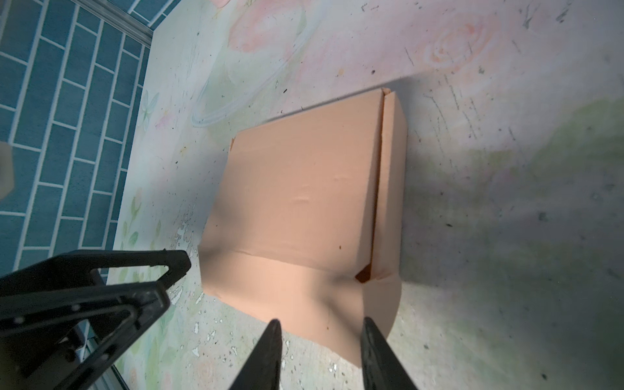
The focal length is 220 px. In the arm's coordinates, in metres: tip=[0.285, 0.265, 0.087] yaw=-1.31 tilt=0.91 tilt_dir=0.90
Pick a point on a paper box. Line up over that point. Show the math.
Paper box: at (300, 245)
Spot straight below the gripper: (334, 321)
Gap right in the picture ≈ -0.021 m
Gap up in the picture ≈ 0.035 m
Picture right, in the arm's axes = (cos(yaw), sin(yaw)) = (cos(-1.31), sin(-1.31)) = (0.258, -0.966)
Picture up, in the arm's axes = (-sin(yaw), cos(yaw)) = (0.966, 0.258)
Move = gap right × picture right + gap up × picture up = -0.021 × (0.258, -0.966) + 0.035 × (0.966, 0.258) = (0.028, 0.029) m
New position = tip + move = (0.285, 0.265) + (0.028, 0.029) = (0.313, 0.294) m
Distance to move = √(0.028² + 0.029²) = 0.040 m
Lined up before moving (within 0.02 m)? 0.040 ≥ 0.02, so no
